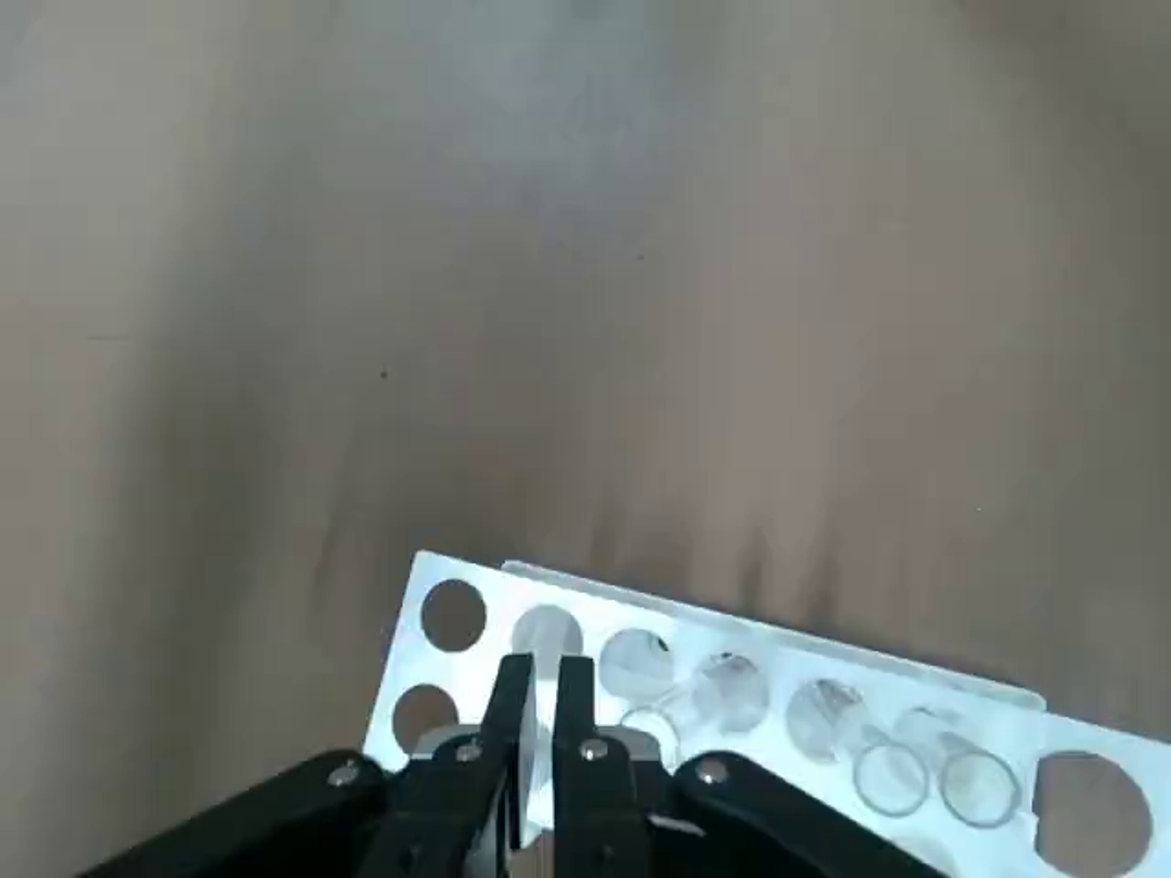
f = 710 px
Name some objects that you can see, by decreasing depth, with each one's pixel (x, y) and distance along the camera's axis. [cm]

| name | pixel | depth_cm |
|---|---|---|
| clear plastic tube | [727, 694] | 20.1 |
| clear plastic tube | [829, 721] | 19.5 |
| clear plastic tube | [977, 785] | 18.4 |

